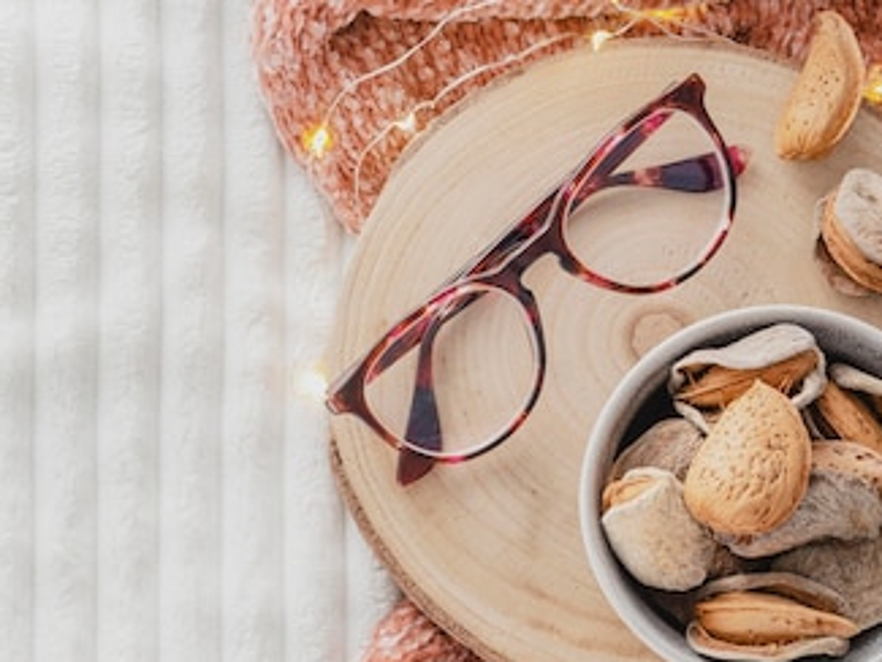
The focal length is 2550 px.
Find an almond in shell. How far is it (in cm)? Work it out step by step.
Location: (769, 619)
Edges: (693, 619), (858, 628)
Span in the image = sqrt((858 - 693)^2 + (628 - 619)^2) = 165 px
Actual span ≈ 4.4 cm
Distance from the camera = focal length * actual span / span in the image = 2550 * 4.4 / 165 = 68.0 cm
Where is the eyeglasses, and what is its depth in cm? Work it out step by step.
Location: (495, 313)
Edges: (381, 438), (717, 134)
Span in the image = sqrt((717 - 381)^2 + (438 - 134)^2) = 453 px
Actual span ≈ 13.0 cm
Distance from the camera = focal length * actual span / span in the image = 2550 * 13.0 / 453 = 73.2 cm
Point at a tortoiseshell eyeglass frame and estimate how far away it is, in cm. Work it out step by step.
Location: (516, 264)
Edges: (370, 427), (712, 118)
Span in the image = sqrt((712 - 370)^2 + (427 - 118)^2) = 461 px
Actual span ≈ 13.1 cm
Distance from the camera = focal length * actual span / span in the image = 2550 * 13.1 / 461 = 72.5 cm
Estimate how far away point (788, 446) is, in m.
0.673
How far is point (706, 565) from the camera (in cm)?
69.3
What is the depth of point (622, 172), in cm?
73.1
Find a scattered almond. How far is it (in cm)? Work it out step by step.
Location: (750, 465)
Edges: (720, 533), (782, 394)
Span in the image = sqrt((782 - 720)^2 + (533 - 394)^2) = 152 px
Actual span ≈ 4.0 cm
Distance from the camera = focal length * actual span / span in the image = 2550 * 4.0 / 152 = 67.1 cm
